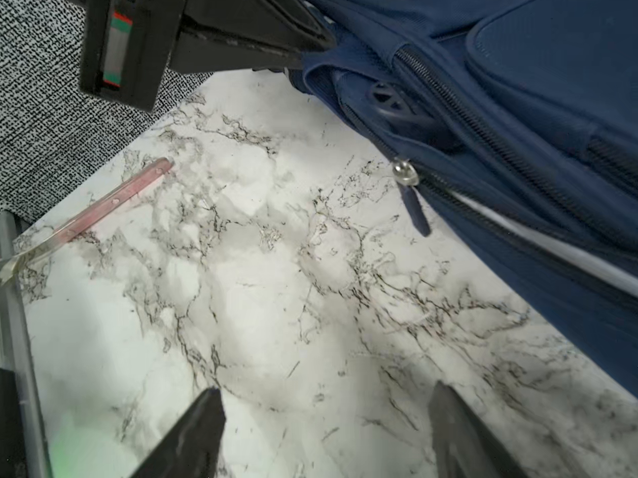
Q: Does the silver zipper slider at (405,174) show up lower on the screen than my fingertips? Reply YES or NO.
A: NO
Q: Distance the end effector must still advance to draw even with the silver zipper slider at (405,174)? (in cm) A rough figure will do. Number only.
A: 7
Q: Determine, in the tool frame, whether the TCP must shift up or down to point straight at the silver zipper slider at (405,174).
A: up
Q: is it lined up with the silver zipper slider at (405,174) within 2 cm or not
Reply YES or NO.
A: NO
